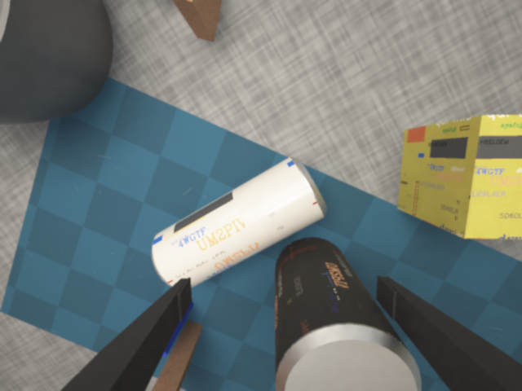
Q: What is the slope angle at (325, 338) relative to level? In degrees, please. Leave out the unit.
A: 45
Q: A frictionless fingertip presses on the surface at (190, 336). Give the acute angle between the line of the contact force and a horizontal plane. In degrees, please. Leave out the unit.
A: 0
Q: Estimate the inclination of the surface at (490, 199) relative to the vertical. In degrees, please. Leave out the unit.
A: 90
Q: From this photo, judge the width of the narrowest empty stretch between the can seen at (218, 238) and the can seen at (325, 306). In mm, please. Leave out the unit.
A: 15
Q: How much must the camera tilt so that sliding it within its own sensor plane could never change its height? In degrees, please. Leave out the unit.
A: 10
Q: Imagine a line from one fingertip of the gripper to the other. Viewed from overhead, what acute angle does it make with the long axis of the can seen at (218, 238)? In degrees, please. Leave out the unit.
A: 29
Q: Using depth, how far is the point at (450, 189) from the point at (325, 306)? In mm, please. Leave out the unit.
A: 107
